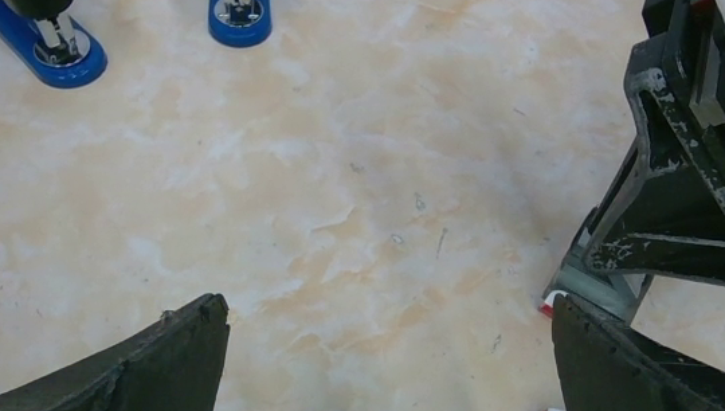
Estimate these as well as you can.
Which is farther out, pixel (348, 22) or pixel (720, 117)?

That's pixel (348, 22).

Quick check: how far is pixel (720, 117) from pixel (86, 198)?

~26.7 cm

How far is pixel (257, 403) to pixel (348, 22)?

23.9 cm or so.

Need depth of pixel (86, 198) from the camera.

Its depth is about 28.6 cm.

